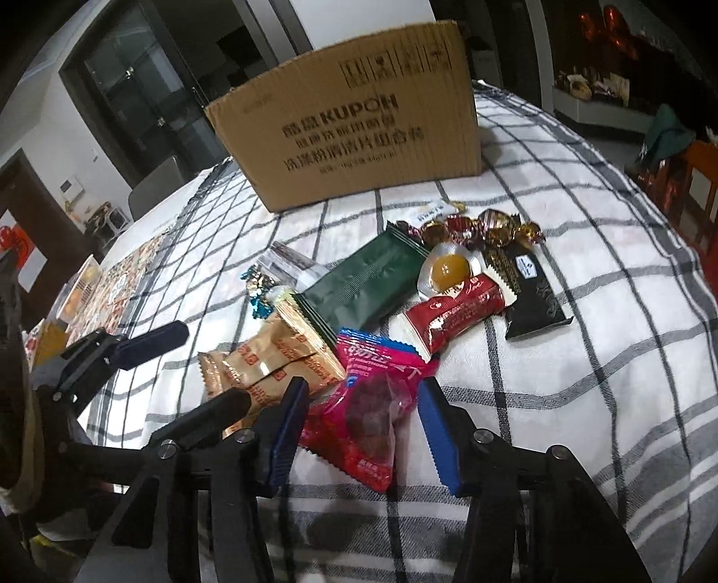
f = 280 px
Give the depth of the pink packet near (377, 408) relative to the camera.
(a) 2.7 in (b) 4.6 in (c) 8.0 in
b
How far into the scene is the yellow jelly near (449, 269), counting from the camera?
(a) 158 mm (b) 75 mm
a
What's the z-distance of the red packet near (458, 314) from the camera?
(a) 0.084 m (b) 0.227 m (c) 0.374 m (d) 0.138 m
d
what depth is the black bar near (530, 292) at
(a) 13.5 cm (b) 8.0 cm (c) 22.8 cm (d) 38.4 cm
a
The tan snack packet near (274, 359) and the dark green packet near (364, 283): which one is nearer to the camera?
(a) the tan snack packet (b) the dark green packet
a
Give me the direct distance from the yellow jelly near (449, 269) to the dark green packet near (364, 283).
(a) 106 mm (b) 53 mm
b
